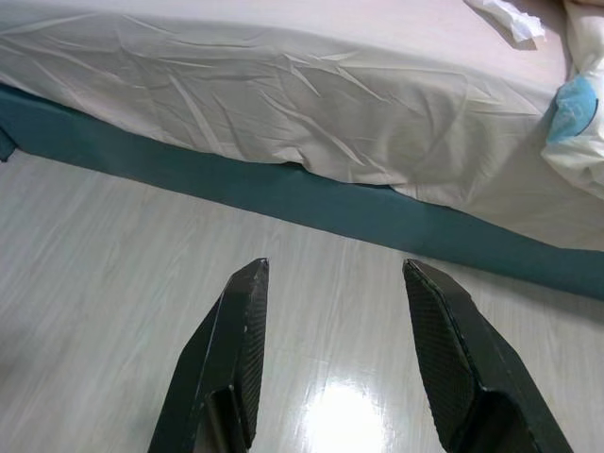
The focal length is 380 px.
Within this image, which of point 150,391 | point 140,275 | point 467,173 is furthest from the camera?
point 140,275

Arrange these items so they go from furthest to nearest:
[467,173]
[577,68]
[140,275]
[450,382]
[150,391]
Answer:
[140,275] > [150,391] > [467,173] > [577,68] > [450,382]

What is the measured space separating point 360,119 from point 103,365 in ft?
2.059

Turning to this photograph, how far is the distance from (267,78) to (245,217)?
37.9cm

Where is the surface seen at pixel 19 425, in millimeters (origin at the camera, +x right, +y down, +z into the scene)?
(-480, 338, 654)

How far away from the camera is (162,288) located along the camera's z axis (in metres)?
0.776

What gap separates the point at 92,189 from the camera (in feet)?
2.873

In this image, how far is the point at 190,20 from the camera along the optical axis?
532 mm

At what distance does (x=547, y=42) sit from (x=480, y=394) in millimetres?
618

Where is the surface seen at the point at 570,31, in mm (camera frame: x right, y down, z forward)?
(361, -262, 516)

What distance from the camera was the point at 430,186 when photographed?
2.097 ft

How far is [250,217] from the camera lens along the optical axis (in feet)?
2.818

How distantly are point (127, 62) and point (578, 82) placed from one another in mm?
629

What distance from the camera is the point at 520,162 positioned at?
1.763 ft

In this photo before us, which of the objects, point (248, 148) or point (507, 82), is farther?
point (248, 148)

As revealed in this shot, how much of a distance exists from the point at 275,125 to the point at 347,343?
427 millimetres

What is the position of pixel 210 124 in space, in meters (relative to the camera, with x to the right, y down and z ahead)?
(-0.150, -0.166, 0.630)

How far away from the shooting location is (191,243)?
82.4 cm

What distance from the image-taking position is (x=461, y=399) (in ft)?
0.238

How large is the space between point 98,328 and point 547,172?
80.5 centimetres

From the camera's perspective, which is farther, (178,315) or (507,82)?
(178,315)

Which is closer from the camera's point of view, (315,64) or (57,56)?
(315,64)

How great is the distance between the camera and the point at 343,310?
0.768 meters
